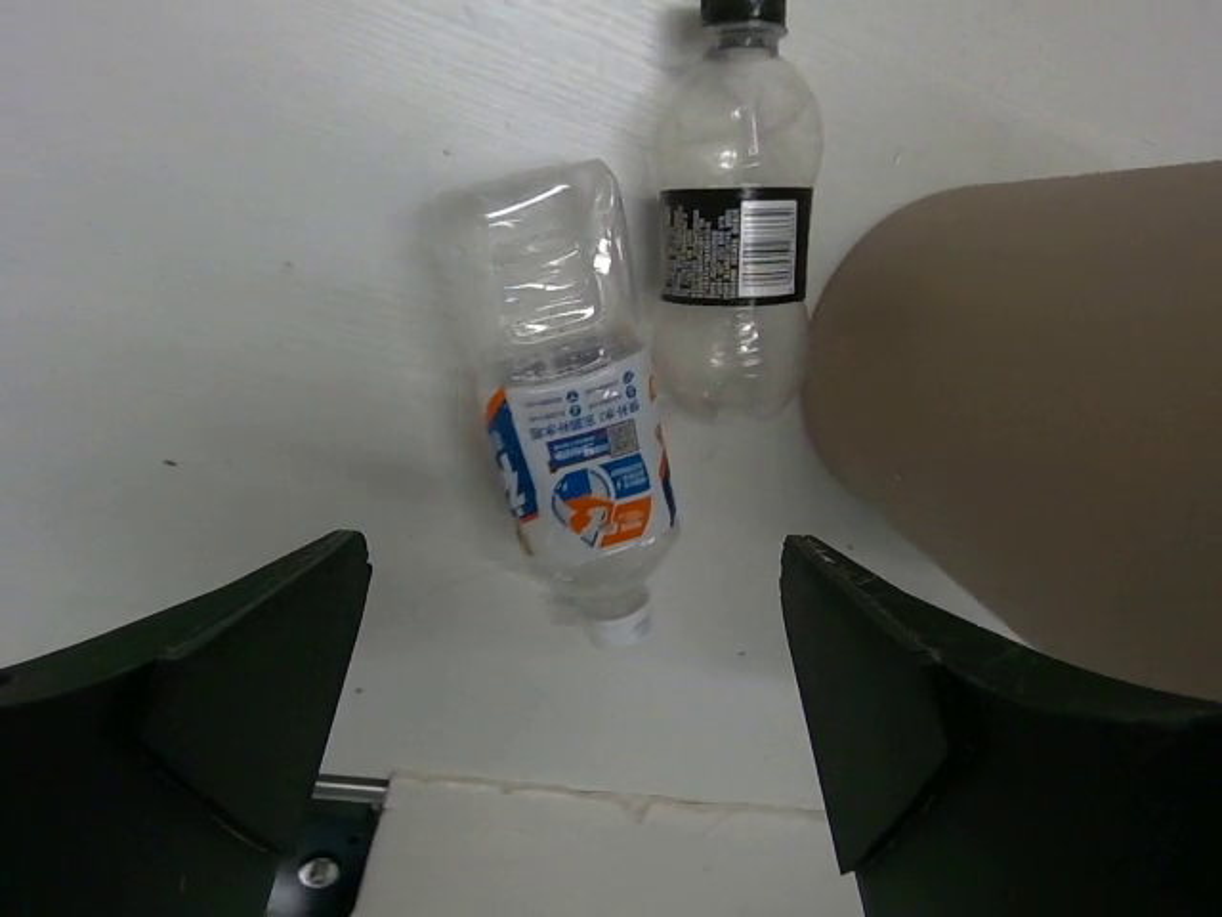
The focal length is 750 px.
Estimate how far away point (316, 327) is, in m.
0.30
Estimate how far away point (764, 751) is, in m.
0.43
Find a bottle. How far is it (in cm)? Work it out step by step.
Pixel: (739, 134)
Endpoints: (662, 207), (809, 208)
Size in the image = √((809 − 662)² + (208 − 207)²) = 147 px
True size ≈ 5.3 cm
Distance = focal length × true size / size in the image = 750 × 5.3 / 147 = 27.0 cm
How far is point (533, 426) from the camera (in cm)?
26.3
